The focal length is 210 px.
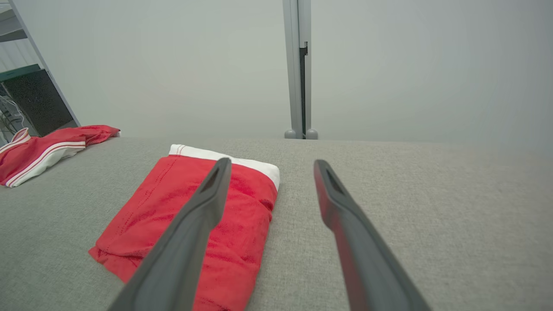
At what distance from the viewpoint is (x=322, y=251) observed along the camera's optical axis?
0.639ft

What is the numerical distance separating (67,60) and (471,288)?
1.215 meters

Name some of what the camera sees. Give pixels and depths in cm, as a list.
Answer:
- dark panel (39, 99): 158.2 cm
- garment (151, 216): 20.9 cm

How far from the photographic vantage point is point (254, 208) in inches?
8.09

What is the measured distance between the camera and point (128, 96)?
78.5 centimetres

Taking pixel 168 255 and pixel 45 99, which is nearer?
pixel 168 255

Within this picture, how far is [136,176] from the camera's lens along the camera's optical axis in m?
0.335

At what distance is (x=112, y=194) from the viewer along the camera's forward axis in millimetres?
299

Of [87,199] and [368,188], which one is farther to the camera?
[87,199]

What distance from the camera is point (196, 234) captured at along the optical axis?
68 millimetres

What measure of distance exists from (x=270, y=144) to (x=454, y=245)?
0.291 m

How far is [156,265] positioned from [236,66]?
2.128 feet

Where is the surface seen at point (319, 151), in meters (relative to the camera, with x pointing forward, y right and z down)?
(0.355, 0.075, -0.001)

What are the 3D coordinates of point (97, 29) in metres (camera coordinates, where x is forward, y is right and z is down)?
(0.670, -0.586, -0.407)

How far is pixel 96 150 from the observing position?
1.508 ft

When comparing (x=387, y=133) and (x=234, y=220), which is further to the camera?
(x=387, y=133)

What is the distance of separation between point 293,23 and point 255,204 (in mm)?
515

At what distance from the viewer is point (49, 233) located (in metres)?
0.248
